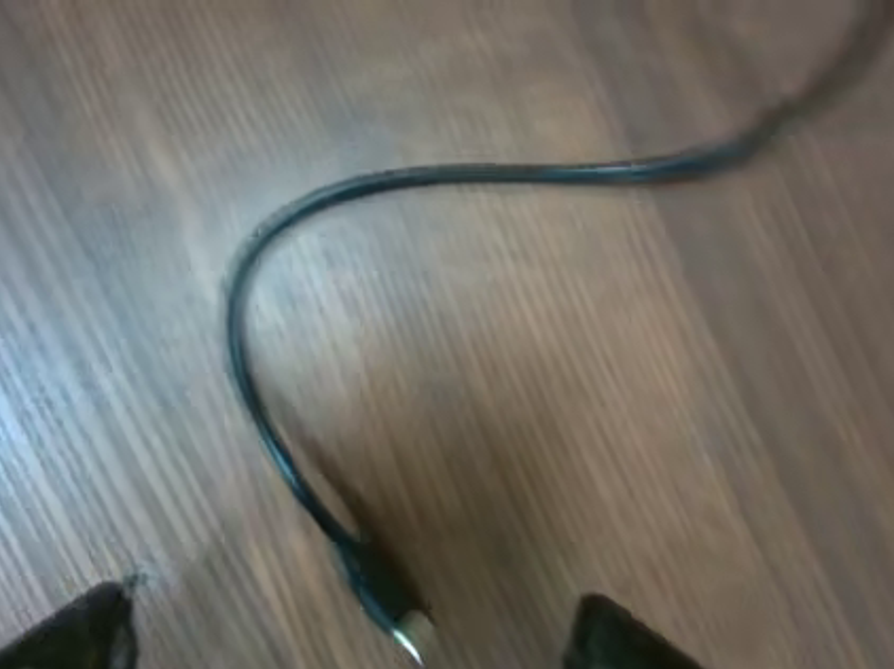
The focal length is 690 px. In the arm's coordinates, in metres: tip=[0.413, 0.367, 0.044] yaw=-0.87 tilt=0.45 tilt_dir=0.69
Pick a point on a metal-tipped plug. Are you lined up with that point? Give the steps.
Metal-tipped plug: pixel (392, 615)
Where the gripper would land: (354, 542)
Error right in the picture ≈ 0.008 m
Error up in the picture ≈ -0.015 m
Picture right, in the arm's axes = (cos(yaw), sin(yaw)) = (cos(-0.87), sin(-0.87)) = (0.645, -0.764)
Picture up, in the arm's axes = (-sin(yaw), cos(yaw)) = (0.764, 0.645)
Move = error right × picture right + error up × picture up = 0.008 × (0.645, -0.764) + (-0.015) × (0.764, 0.645) = (-0.006, -0.016) m
Target = tip + move = (0.413, 0.367) + (-0.006, -0.016) = (0.407, 0.351) m
Distance to move = √((-0.006)² + (-0.016)²) = 0.017 m
Lined up (within 0.02 m)? 0.017 < 0.02, so yes
